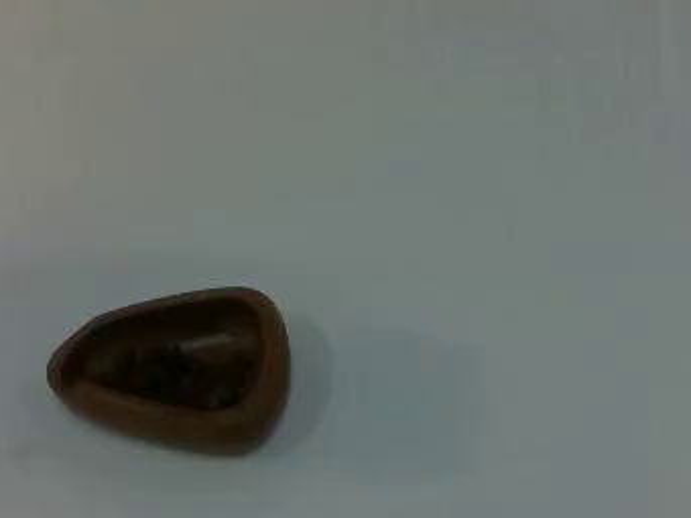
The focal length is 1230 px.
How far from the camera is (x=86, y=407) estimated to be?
47.7 centimetres

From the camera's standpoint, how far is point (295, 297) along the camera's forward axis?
0.539 m

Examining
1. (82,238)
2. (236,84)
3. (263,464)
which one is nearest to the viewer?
(263,464)

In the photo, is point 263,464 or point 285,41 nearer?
point 263,464

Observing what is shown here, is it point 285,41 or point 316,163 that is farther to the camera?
point 285,41

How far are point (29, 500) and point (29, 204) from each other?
6.74 inches

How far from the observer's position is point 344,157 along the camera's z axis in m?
0.605

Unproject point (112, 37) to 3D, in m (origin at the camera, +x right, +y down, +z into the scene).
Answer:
(-0.124, -0.118, 0.686)

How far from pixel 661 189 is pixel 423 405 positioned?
0.554ft

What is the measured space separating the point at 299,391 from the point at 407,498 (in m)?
0.069

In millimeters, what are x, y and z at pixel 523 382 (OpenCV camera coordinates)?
(72, 50, 497)

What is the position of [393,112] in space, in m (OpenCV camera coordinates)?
(0.024, -0.073, 0.627)

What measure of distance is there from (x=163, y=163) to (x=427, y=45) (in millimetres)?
158

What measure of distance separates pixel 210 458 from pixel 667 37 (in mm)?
345

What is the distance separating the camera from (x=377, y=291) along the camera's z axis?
53.9 cm

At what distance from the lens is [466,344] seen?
514 millimetres

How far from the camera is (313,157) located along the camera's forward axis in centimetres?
60.6

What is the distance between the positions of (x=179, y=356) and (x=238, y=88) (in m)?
0.193

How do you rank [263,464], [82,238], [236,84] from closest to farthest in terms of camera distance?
[263,464]
[82,238]
[236,84]

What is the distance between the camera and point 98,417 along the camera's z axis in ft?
1.564

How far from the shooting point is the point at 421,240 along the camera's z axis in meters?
0.560

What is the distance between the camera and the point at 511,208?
1.878 feet

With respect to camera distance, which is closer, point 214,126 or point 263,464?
point 263,464
